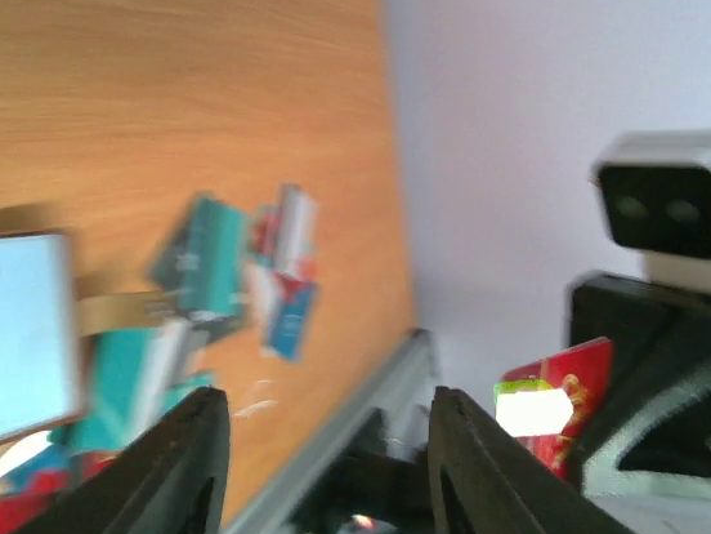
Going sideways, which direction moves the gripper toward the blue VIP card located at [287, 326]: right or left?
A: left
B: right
A
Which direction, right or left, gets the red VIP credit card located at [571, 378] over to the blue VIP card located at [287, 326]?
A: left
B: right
A
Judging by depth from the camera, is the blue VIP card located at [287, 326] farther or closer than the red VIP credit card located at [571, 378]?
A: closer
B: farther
B
